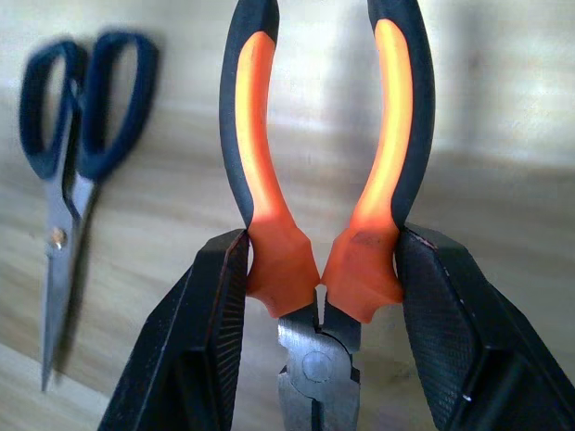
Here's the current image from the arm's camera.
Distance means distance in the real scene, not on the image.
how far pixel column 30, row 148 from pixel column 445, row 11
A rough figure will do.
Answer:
Somewhere around 21 centimetres.
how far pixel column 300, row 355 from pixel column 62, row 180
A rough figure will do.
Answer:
Somewhere around 16 centimetres.
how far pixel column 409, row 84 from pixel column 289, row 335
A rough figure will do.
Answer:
Somewhere around 7 centimetres.
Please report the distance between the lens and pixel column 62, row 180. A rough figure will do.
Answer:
It's about 18 centimetres away.
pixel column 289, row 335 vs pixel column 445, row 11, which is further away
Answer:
Pixel column 445, row 11 is further away.
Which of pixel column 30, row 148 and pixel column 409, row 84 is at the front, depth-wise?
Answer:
The nearer one is pixel column 409, row 84.
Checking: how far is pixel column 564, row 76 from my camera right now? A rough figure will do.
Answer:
Looks like 12 centimetres.
